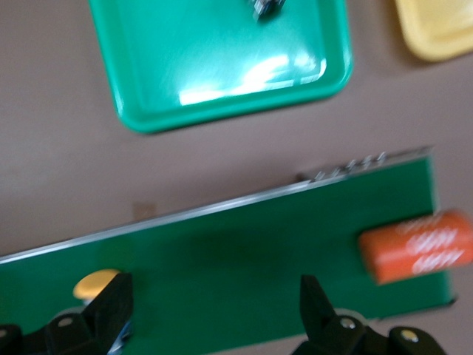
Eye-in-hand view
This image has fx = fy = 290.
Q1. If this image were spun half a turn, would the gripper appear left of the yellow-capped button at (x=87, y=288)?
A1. Yes

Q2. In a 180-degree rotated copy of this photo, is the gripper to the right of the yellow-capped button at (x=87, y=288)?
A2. No

